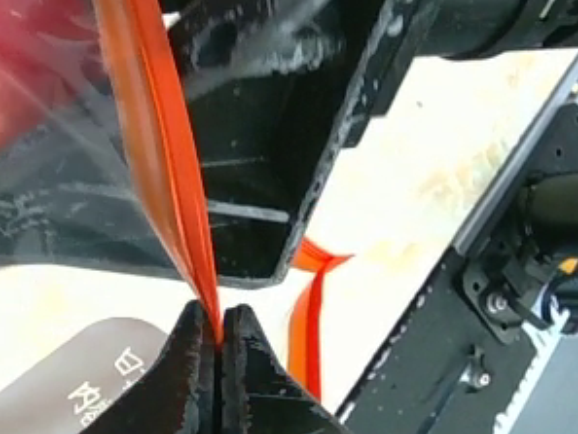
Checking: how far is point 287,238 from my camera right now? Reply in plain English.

Along the camera's viewing axis, point 287,238 is 0.163 metres out.

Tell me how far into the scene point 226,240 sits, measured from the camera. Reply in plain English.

From the viewpoint of this photo, point 226,240 is 0.171 metres away.

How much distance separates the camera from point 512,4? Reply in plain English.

Judging by eye, point 512,4 is 0.176 metres from the camera.

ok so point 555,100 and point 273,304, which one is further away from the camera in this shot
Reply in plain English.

From the camera's viewpoint, the farther of point 555,100 and point 273,304 is point 555,100.

